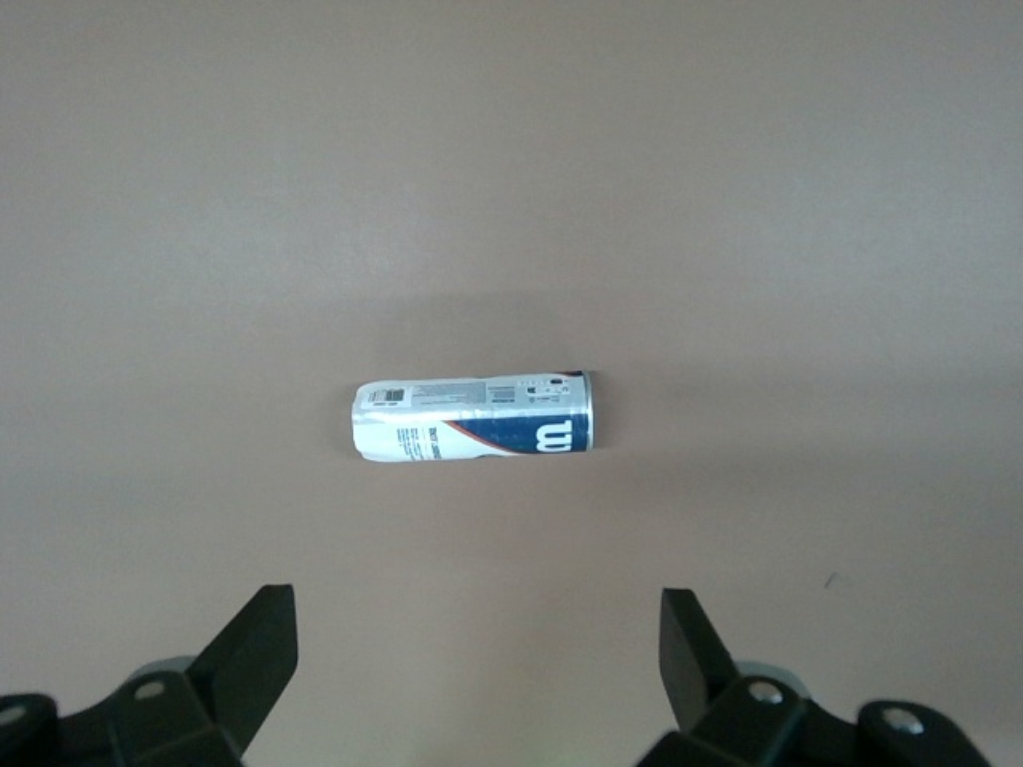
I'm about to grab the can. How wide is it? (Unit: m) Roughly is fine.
0.07 m.
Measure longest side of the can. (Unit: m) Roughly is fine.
0.21 m.
